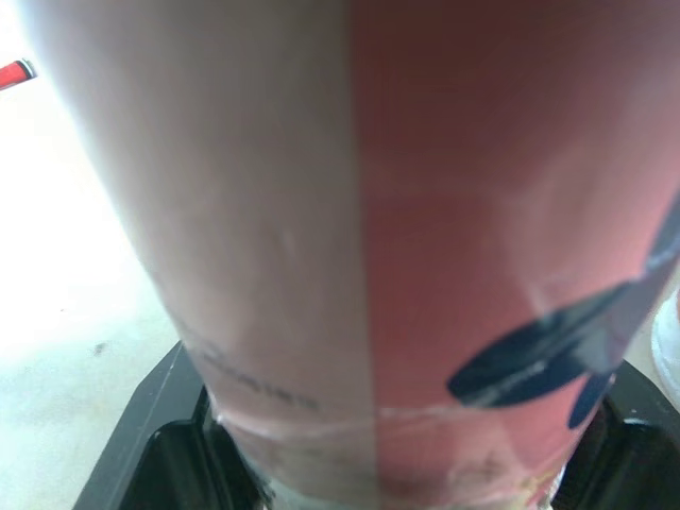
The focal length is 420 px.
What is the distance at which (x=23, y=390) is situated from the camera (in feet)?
0.398

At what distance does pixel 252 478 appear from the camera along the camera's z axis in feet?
0.220

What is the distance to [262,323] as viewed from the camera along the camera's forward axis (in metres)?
0.053

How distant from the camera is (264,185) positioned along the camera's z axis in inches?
1.79

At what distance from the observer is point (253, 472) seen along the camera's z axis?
6.6 centimetres

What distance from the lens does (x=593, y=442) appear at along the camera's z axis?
2.54 inches

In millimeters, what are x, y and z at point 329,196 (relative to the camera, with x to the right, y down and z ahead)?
(-1, -7, 44)

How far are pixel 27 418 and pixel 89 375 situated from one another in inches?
0.72

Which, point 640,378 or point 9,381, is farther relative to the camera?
point 9,381

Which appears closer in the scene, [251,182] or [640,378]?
[251,182]

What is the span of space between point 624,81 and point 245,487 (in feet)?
0.248

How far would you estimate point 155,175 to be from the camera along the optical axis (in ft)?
0.163

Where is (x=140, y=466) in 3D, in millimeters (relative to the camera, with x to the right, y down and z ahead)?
(-28, 29, 56)

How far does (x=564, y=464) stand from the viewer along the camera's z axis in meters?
0.067

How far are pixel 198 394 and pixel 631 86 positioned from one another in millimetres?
69

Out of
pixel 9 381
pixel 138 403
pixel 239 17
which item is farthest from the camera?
pixel 9 381

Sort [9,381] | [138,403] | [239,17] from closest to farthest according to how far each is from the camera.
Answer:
[239,17] < [138,403] < [9,381]

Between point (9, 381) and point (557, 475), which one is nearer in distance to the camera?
point (557, 475)

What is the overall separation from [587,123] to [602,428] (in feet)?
0.158

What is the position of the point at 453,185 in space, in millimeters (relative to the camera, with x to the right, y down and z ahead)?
(12, -8, 44)

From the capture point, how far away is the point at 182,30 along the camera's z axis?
0.133ft
